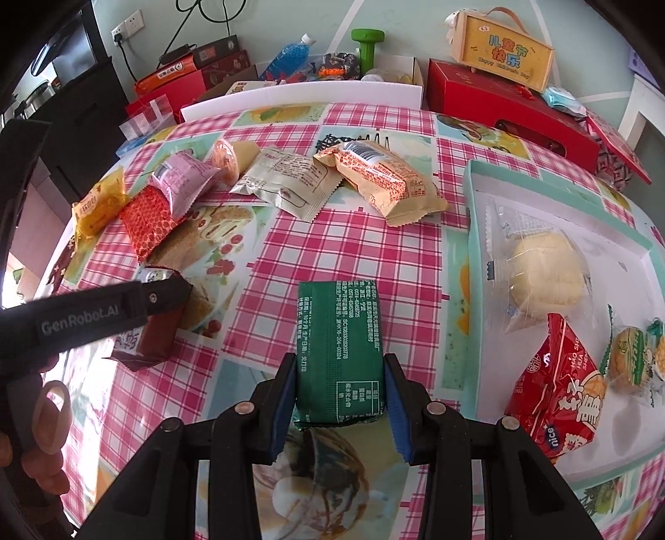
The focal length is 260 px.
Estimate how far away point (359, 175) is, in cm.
16.8
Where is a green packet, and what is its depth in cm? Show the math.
Position in the image: (340, 351)
Opposite edges: (297, 355), (382, 353)
Size in the image = sqrt((382 - 297)**2 + (355 - 353)**2) = 85 px
Actual size ~ 3.8 cm
Depth = focal length * actual size / size in the image = 260 * 3.8 / 85 = 11.6 cm
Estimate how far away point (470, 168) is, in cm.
16.1
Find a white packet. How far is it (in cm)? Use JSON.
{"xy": [294, 182], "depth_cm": 18.3}
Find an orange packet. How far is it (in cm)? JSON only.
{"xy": [405, 195], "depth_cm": 14.5}
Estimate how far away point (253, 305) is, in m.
0.154
